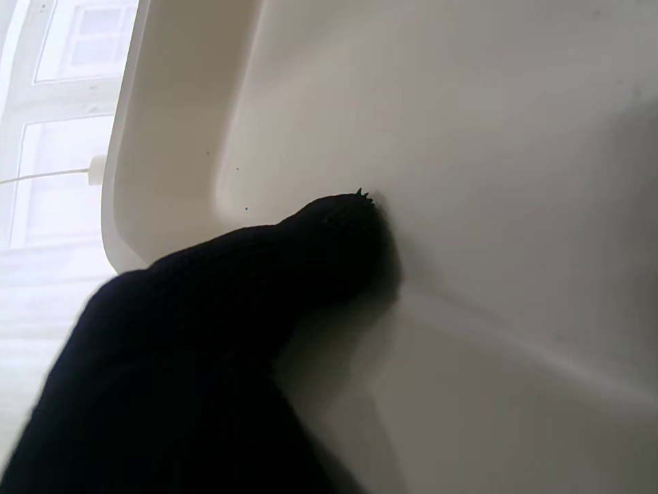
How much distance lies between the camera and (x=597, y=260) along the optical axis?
8.6 centimetres

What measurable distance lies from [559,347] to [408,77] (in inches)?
3.44

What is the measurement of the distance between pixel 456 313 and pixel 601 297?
32mm

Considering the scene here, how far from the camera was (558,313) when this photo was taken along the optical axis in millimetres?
90

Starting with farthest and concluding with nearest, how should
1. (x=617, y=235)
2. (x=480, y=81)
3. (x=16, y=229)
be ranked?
1. (x=16, y=229)
2. (x=480, y=81)
3. (x=617, y=235)

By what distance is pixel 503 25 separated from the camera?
0.103 metres

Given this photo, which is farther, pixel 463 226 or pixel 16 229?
pixel 16 229

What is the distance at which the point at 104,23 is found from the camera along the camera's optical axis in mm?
382

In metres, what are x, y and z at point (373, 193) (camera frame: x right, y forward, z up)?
(0.014, 0.121, 0.017)

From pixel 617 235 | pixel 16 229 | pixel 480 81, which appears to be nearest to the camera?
pixel 617 235

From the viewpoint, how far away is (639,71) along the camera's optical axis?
84 mm

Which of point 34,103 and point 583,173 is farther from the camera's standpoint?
point 34,103

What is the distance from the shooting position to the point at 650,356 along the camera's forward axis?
0.080 meters

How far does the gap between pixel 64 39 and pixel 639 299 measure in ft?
1.712

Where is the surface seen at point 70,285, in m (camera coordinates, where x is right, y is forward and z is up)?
(-0.227, 0.319, -0.033)

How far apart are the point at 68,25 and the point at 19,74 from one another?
0.078 metres

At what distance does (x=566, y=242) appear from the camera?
9.0cm

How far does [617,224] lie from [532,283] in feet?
0.070

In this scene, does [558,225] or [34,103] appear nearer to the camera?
[558,225]

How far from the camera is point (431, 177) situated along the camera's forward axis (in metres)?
0.110

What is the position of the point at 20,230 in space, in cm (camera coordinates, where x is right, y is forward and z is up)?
(-29.9, 35.1, 1.6)

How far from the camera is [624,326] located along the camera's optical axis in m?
0.083

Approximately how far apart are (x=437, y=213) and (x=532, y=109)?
1.36 inches
